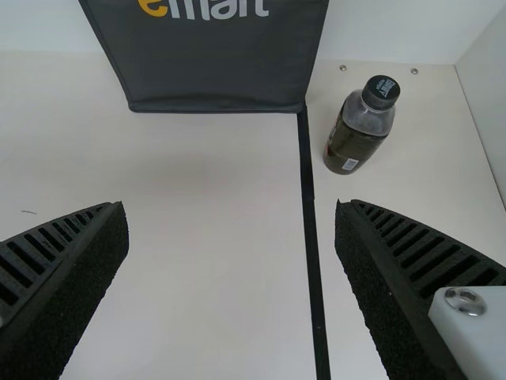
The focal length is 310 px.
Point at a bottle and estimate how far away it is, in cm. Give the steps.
Position in the image: (364, 122)
Edges: (339, 114), (386, 135)
Size in pixels = √((386 − 339)² + (135 − 114)²) = 51 px
Physical size ≈ 6.4 cm
Distance from the camera = focal length × physical size ÷ size in pixels = 310 × 6.4 ÷ 51 = 38.9 cm
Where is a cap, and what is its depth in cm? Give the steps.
Position in the image: (382, 90)
Edges: (372, 108), (390, 77)
Size in pixels = √((390 − 372)² + (108 − 77)²) = 36 px
Physical size ≈ 4.2 cm
Distance from the camera = focal length × physical size ÷ size in pixels = 310 × 4.2 ÷ 36 = 36.2 cm
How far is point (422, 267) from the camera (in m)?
0.077
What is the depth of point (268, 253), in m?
0.435
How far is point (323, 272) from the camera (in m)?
0.427
